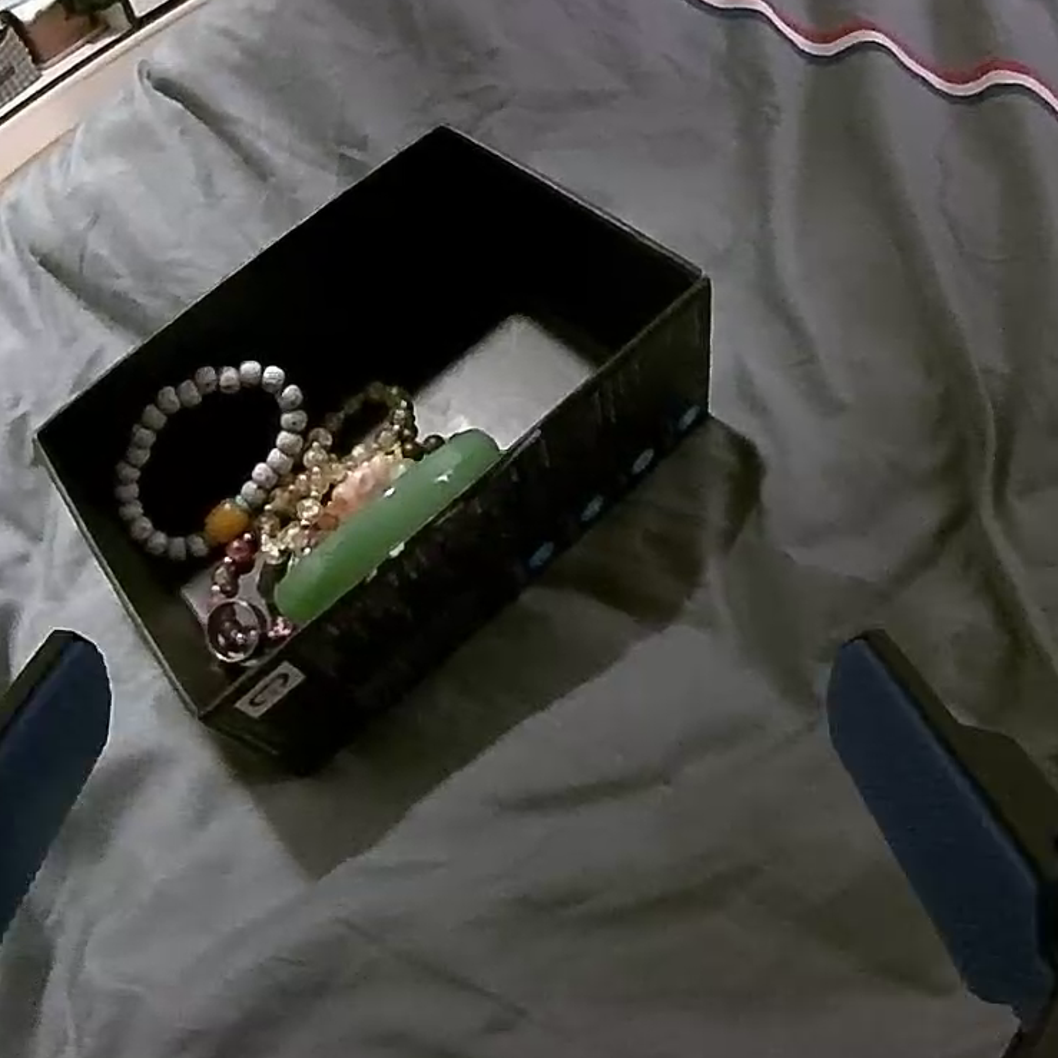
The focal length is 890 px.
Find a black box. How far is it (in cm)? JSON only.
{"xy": [460, 278], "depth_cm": 32.1}
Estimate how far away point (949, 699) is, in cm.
20.2
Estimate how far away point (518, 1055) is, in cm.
16.3
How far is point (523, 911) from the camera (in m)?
0.191
